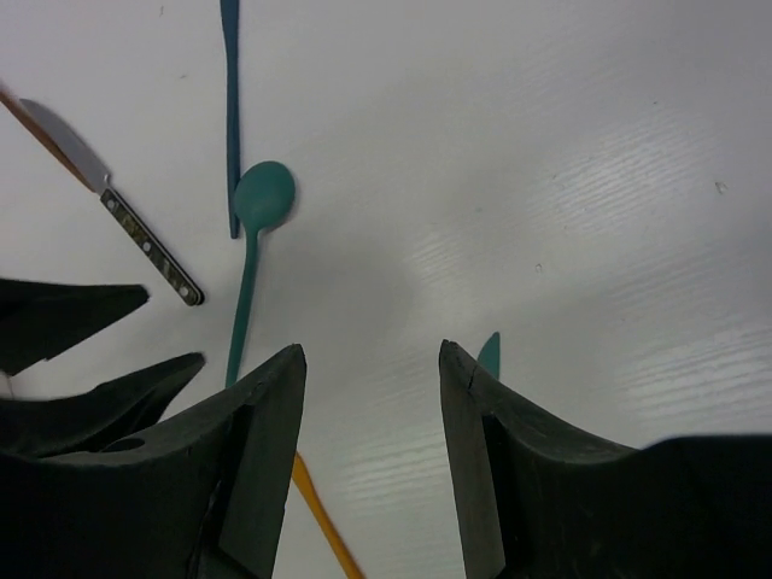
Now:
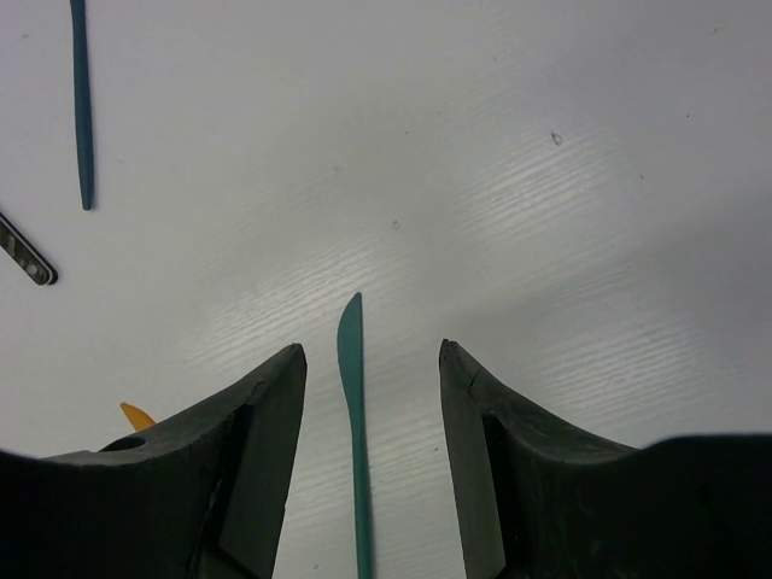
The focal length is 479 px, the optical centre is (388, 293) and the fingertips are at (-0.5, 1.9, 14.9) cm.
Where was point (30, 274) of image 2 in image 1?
[182, 295]
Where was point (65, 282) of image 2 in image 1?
[212, 304]
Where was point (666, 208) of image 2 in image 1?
out of view
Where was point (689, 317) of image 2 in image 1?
out of view
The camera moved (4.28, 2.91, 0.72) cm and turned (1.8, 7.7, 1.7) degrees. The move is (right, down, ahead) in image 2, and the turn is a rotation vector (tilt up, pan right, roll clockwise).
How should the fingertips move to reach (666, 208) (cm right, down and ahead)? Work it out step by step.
In image 1: out of view, so can't triangulate
Estimated depth ≈ 22.8 cm
Right of the camera ≈ 13.4 cm
Down from the camera ≈ -4.1 cm
From the fingertips = (right, down, depth) - fingertips = (13.4, -4.1, 22.8) - (-0.5, 1.9, 14.9) = (13.9, -6.0, 7.9) cm
Between the fingers? no
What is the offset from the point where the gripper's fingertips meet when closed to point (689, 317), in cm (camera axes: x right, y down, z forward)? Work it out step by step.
In image 1: out of view, so can't triangulate
Estimated depth ≈ 22.9 cm
Right of the camera ≈ 14.6 cm
Down from the camera ≈ 1.2 cm
From the fingertips = (right, down, depth) - fingertips = (14.6, 1.2, 22.9) - (-0.5, 1.9, 14.9) = (15.1, -0.7, 8.0) cm
Between the fingers? no
